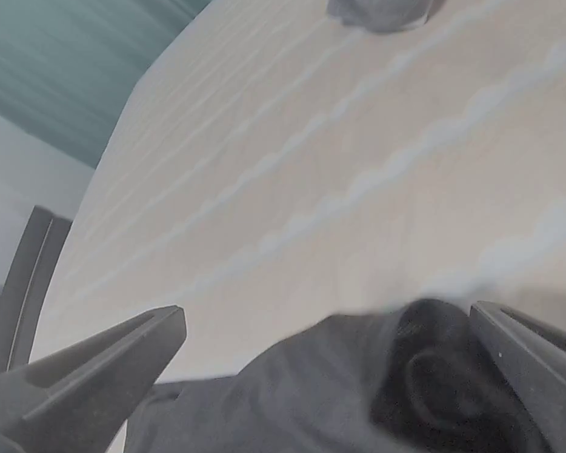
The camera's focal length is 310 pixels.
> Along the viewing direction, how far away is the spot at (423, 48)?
about 18 centimetres
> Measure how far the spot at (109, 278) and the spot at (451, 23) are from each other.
about 52 centimetres
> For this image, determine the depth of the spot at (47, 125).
about 193 centimetres
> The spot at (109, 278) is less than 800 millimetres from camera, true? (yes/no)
yes
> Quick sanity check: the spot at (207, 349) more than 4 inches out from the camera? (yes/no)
yes
